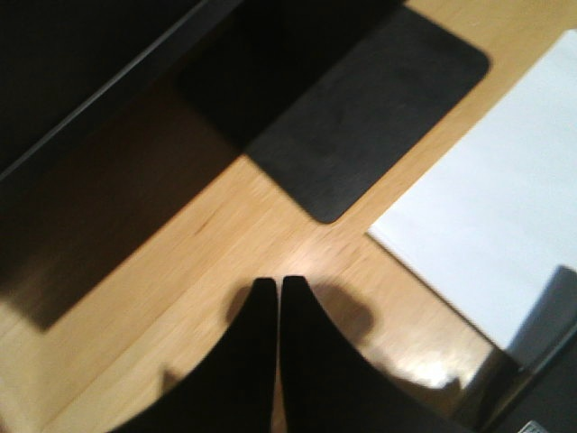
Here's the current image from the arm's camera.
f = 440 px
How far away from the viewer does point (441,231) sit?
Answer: roughly 27.7 centimetres
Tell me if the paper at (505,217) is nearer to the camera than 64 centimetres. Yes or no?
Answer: yes
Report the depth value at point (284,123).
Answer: roughly 34.0 centimetres
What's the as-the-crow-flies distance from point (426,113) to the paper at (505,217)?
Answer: roughly 8.8 centimetres
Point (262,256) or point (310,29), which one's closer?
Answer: point (262,256)
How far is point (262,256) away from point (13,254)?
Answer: roughly 20.7 centimetres
